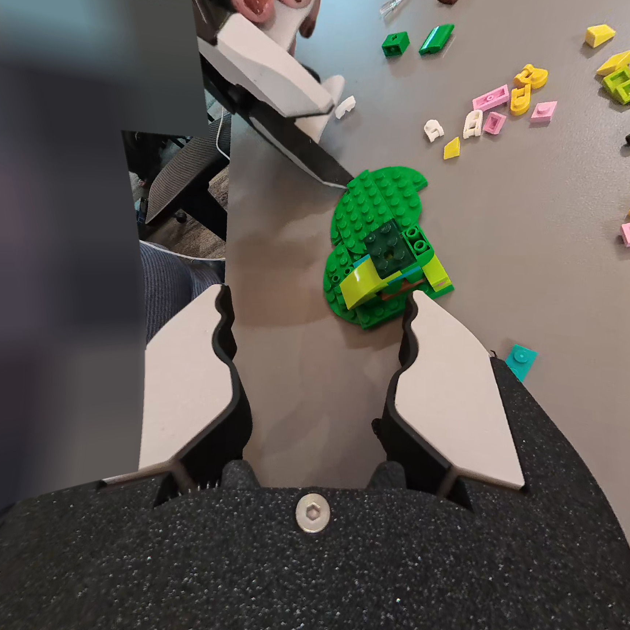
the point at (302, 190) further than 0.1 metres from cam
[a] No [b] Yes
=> [b] Yes
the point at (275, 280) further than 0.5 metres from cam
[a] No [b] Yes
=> [a] No
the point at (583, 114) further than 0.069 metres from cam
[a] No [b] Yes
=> [b] Yes
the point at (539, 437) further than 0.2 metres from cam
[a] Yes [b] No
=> [b] No
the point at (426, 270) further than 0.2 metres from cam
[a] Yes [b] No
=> [b] No
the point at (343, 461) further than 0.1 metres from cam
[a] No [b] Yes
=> [b] Yes
